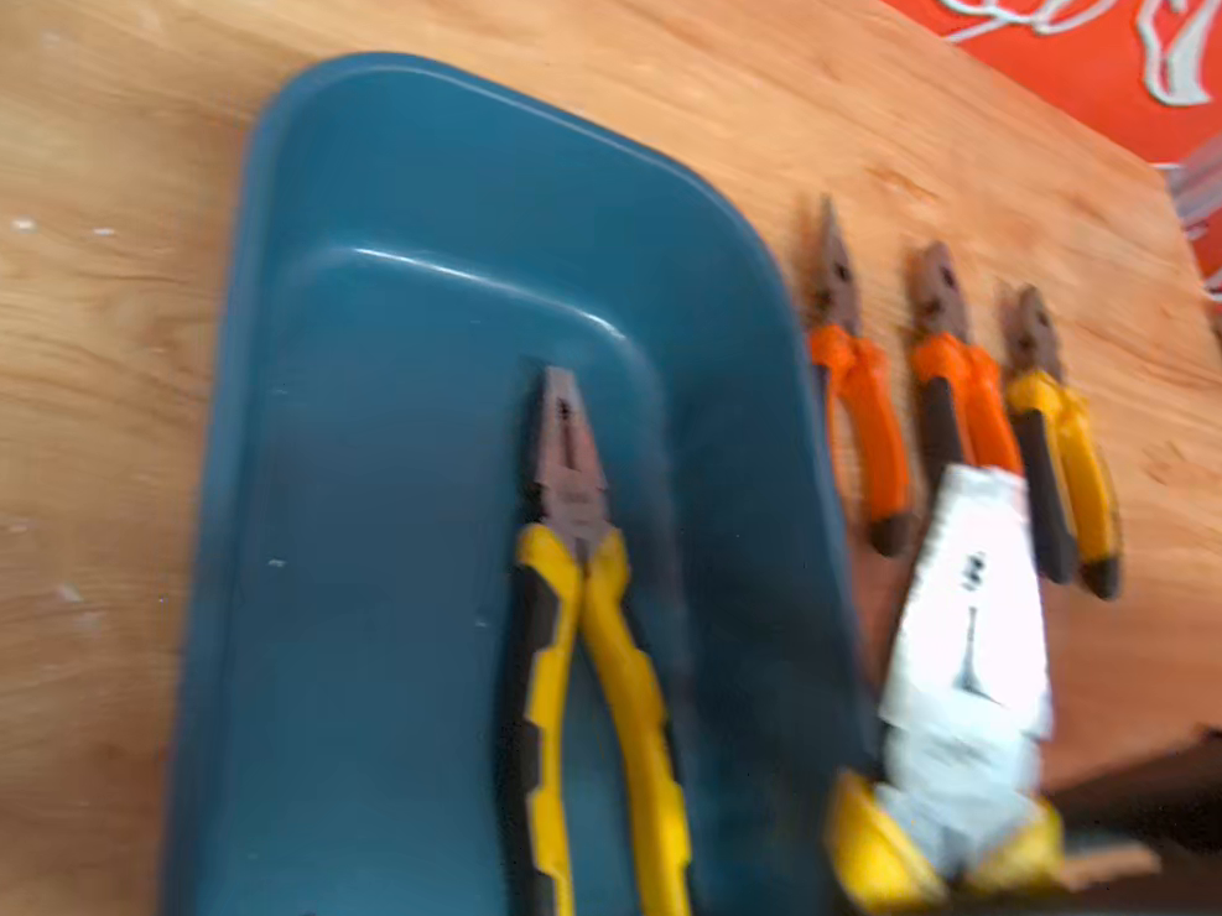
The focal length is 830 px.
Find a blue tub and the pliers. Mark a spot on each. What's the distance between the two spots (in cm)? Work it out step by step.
Blue tub: at (468, 243), depth ≈ 26.8 cm
Pliers: at (847, 362), depth ≈ 34.8 cm
Offset across the image ≈ 15.1 cm
Depth offset = 34.8 - 26.8 = 8.0 cm
Straight-line distance = √(offset across the image² + depth offset²) = √(15.1² + 8.0²) = 17.1 cm
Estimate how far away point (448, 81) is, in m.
0.221
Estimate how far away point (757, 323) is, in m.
0.263
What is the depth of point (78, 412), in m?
0.208
